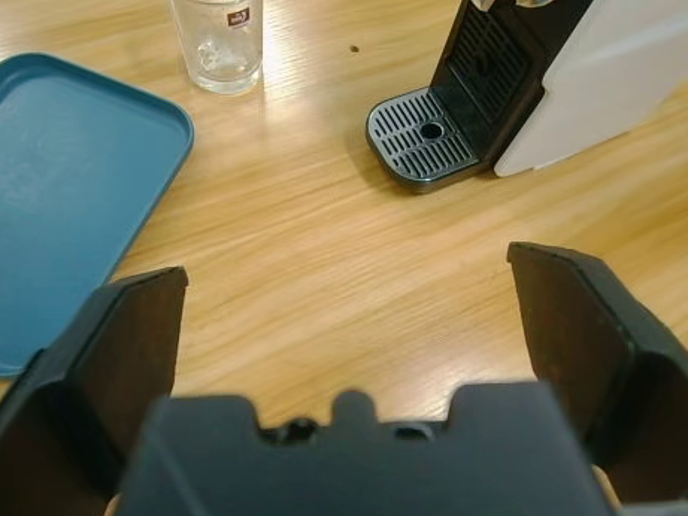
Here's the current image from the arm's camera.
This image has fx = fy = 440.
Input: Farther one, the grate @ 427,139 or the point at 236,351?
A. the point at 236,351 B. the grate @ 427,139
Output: B.
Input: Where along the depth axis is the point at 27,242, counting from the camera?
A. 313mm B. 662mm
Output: A.
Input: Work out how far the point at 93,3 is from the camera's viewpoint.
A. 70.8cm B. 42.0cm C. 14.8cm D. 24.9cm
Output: B.
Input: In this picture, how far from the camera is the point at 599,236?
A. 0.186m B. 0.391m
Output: B.
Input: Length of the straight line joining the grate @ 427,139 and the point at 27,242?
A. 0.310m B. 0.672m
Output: A.
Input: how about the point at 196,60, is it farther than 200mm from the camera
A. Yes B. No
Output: A.
